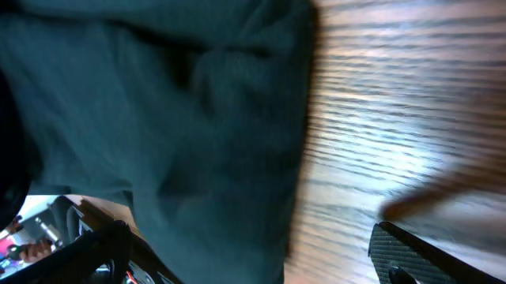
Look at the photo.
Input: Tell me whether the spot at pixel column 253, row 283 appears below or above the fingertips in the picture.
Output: below
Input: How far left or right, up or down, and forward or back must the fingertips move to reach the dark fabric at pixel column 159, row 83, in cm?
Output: left: 3.9 cm, up: 4.8 cm and forward: 3.8 cm
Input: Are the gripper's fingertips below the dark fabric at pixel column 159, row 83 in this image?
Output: yes
